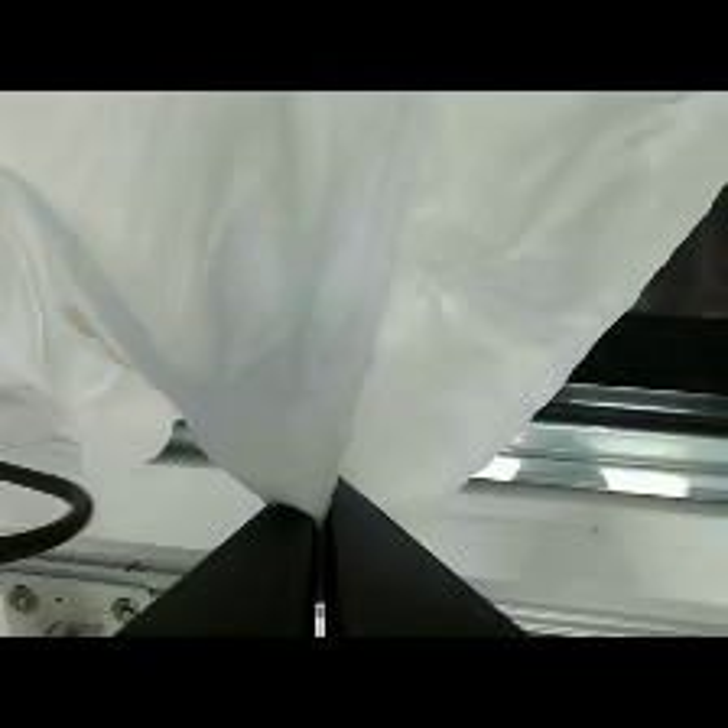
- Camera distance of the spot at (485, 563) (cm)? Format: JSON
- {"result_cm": 44.8}
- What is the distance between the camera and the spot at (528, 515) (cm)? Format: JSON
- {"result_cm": 43.2}
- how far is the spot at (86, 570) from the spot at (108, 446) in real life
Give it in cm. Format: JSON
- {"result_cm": 13.8}
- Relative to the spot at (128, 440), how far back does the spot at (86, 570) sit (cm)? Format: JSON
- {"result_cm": 9.7}
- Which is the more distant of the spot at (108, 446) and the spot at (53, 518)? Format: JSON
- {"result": "spot at (53, 518)"}
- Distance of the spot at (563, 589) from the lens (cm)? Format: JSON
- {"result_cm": 44.8}
